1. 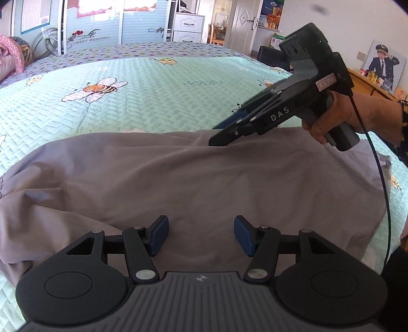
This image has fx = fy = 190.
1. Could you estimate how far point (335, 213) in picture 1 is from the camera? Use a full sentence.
The camera is separated from point (335, 213) in picture 1 by 20.1 cm.
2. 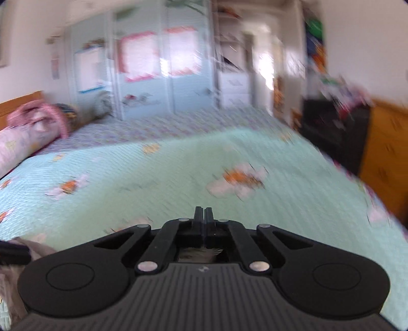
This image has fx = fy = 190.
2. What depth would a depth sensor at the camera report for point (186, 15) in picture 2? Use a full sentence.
The distance between the lens and point (186, 15) in picture 2 is 181.8 cm.
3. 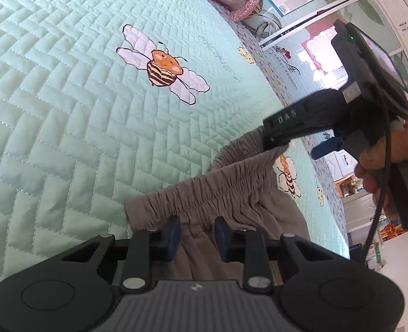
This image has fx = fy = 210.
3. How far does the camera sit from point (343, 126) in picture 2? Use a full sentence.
Measured from the camera, point (343, 126) in picture 2 is 118.9 cm away.
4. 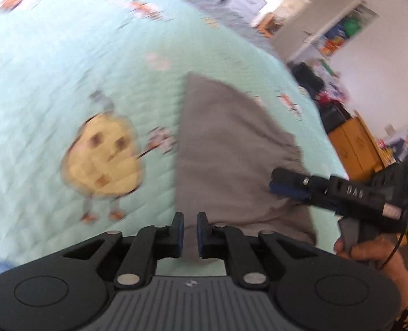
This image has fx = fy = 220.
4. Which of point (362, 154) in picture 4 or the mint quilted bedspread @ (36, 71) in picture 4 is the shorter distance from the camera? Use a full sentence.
In the comparison between point (362, 154) in picture 4 and the mint quilted bedspread @ (36, 71) in picture 4, the closer to the camera is the mint quilted bedspread @ (36, 71) in picture 4.
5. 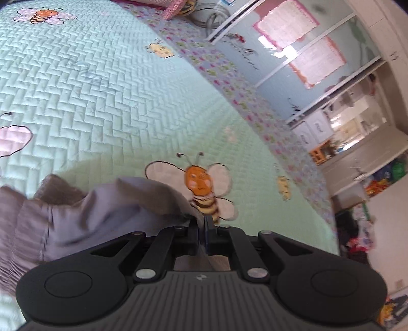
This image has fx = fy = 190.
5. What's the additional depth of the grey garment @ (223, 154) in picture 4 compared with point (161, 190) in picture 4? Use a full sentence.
The front-to-back separation from point (161, 190) in picture 4 back to the grey garment @ (223, 154) in picture 4 is 6.3 cm.
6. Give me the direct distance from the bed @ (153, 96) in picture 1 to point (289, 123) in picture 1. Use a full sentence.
The bed @ (153, 96) in picture 1 and point (289, 123) in picture 1 are 30.6 cm apart.
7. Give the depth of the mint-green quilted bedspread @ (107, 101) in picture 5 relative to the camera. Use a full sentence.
The mint-green quilted bedspread @ (107, 101) in picture 5 appears at a camera distance of 26.3 cm.
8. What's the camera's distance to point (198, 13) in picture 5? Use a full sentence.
The depth of point (198, 13) in picture 5 is 156.1 cm.
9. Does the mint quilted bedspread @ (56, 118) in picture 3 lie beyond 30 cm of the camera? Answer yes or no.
No.
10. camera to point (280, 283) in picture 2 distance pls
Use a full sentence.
The camera depth at point (280, 283) in picture 2 is 4.8 cm.
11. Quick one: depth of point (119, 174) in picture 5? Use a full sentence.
The camera sees point (119, 174) in picture 5 at a depth of 22.4 cm.
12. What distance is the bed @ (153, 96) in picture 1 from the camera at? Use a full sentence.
The bed @ (153, 96) in picture 1 lies at roughly 37.6 cm from the camera.
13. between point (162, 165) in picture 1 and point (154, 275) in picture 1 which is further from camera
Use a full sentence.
Of the pair point (162, 165) in picture 1 and point (154, 275) in picture 1, the one farther out is point (162, 165) in picture 1.
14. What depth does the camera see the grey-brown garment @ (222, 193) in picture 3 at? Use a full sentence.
The depth of the grey-brown garment @ (222, 193) in picture 3 is 18.0 cm.
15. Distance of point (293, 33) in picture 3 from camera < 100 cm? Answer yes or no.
No.
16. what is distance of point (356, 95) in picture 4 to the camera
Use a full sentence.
The camera is separated from point (356, 95) in picture 4 by 179.2 cm.
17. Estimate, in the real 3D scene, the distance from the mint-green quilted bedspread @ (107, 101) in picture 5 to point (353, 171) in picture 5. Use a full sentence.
Point (353, 171) in picture 5 lies at a distance from the mint-green quilted bedspread @ (107, 101) in picture 5 of about 289.0 cm.
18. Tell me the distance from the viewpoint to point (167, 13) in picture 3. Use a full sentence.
The camera depth at point (167, 13) in picture 3 is 32.9 cm.
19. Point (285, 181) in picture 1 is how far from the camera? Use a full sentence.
From the lens, point (285, 181) in picture 1 is about 22.8 cm away.
